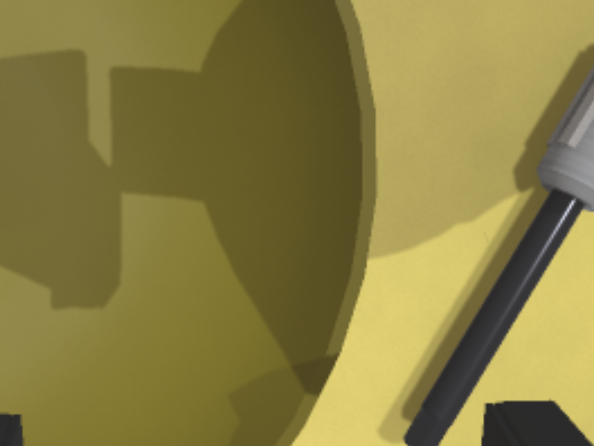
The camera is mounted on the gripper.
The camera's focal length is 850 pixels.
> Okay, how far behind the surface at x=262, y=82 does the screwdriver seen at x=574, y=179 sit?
4.2 cm
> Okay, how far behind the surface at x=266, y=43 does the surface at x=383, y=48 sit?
3.8 cm
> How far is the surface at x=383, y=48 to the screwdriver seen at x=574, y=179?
5.6 cm
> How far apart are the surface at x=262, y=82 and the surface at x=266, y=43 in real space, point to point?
0.8 cm
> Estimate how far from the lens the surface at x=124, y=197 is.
18.8 cm
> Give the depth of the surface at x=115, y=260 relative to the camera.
18.9 cm
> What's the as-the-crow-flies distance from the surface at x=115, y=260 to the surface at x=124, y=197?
1.4 cm
